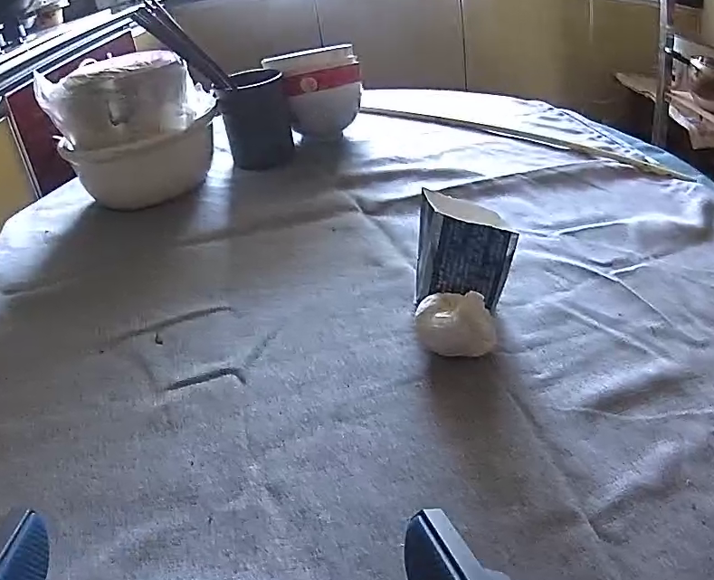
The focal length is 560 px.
What's the depth of the spot at <426, 18> in this frame (cm)? Answer in a sentence.
=> Seen from the camera, the spot at <426, 18> lies at a depth of 152.2 cm.
Does the camera see the spot at <480, 44> from a shorter distance than the spot at <353, 372>?
=> no
So how far is the spot at <216, 194> from the spot at <153, 421> (cm)? Answer in a sentence.
=> Measured in 3D, the distance from the spot at <216, 194> to the spot at <153, 421> is 31.6 cm.
From where this photo was taken, how far away is the spot at <153, 421> (cm)? Answer in a sentence.
=> The distance from the camera to the spot at <153, 421> comes out to 31.5 cm.
I'd like the distance from the camera to the spot at <188, 16>. I need it in cm. Answer in a sentence.
=> Seen from the camera, the spot at <188, 16> lies at a depth of 150.4 cm.
